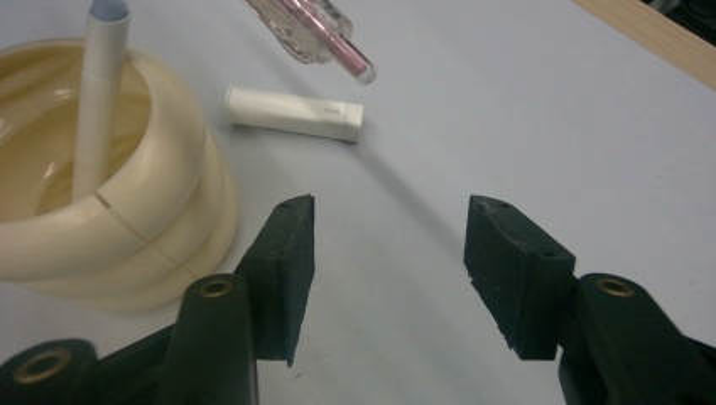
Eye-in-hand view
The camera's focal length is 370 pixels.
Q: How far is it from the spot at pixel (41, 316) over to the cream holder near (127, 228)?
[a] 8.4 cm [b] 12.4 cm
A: [b]
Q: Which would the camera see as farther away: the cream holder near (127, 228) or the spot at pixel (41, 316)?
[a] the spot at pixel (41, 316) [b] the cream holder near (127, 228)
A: [a]
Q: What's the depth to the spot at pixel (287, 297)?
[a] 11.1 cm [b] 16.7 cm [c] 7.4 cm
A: [c]
